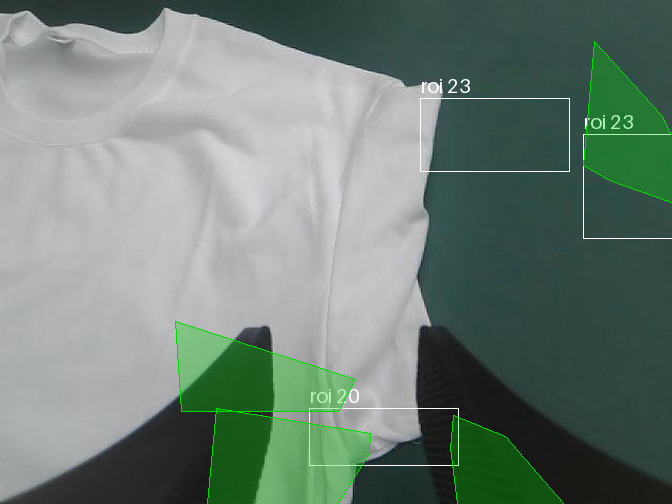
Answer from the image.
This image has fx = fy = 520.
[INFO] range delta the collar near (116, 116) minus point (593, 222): 6.6 centimetres
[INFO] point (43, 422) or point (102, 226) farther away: point (102, 226)
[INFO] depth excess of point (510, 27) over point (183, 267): 5.7 centimetres
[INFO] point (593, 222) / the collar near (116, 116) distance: 32.8 centimetres
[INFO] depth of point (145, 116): 37.4 centimetres
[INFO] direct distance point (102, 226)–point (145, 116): 8.7 centimetres
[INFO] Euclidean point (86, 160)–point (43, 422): 17.2 centimetres
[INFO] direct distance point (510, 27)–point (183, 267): 28.6 centimetres
